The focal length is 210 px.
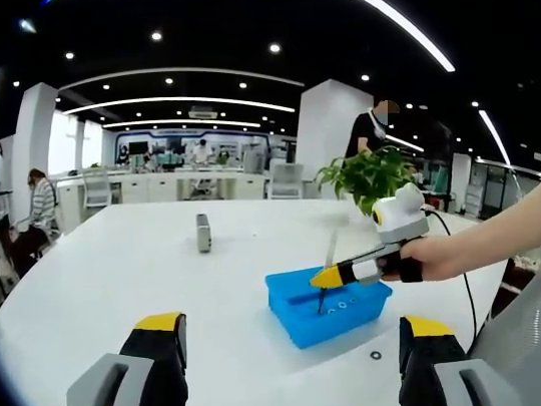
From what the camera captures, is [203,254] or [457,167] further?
[457,167]

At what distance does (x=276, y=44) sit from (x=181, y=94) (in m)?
2.896

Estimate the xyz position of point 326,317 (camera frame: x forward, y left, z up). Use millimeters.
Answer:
(215, -63, -134)

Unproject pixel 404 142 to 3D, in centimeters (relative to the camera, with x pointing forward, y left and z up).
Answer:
(417.7, -314.5, 150.1)

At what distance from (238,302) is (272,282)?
72 millimetres

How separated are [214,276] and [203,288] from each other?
0.046 meters

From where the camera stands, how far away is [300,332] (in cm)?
21.1

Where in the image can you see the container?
(299,309)

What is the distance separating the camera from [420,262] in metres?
0.222

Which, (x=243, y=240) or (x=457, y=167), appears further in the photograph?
(x=457, y=167)

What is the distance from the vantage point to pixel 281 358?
0.204m

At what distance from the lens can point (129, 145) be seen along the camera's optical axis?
4.412 meters

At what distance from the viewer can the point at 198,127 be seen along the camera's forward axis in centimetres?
519.7

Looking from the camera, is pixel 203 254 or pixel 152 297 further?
pixel 203 254

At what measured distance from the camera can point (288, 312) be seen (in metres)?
0.231

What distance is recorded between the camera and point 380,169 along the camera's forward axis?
2.179 ft

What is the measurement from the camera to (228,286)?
1.184ft

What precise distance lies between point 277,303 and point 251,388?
12.6cm
